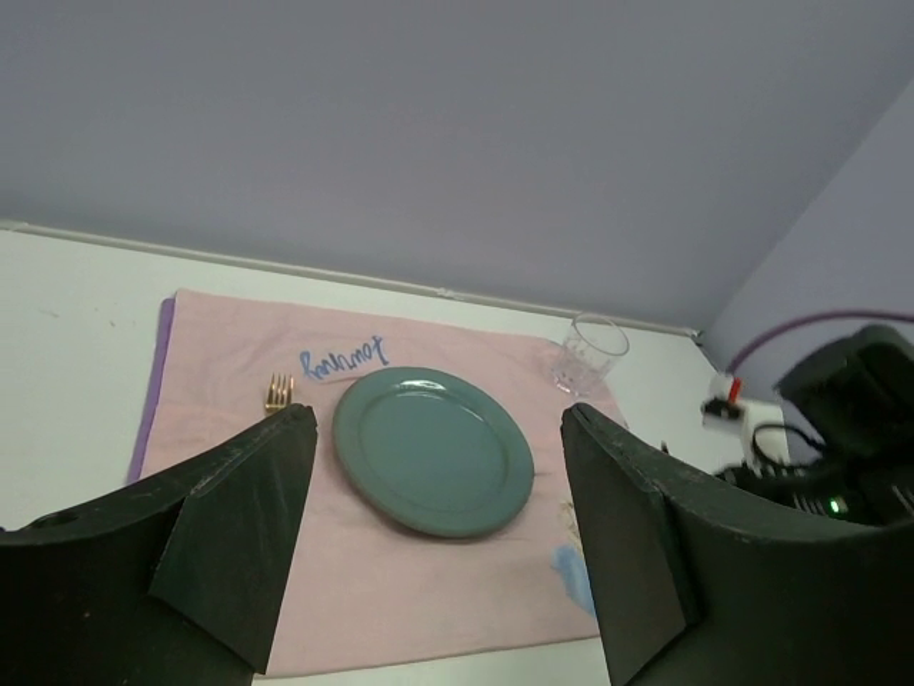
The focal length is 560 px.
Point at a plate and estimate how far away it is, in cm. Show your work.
Position in the image: (430, 449)
Edges: (340, 400), (525, 503)
Size in the image = √((525 - 340)² + (503 - 400)²) = 212 px
True size ≈ 21.6 cm
Distance = focal length · true size / size in the image = 560 · 21.6 / 212 = 57.1 cm
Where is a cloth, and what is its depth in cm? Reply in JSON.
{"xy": [379, 593], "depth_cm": 45.7}
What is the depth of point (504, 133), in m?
0.712
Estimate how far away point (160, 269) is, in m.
0.657
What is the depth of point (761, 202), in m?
0.892
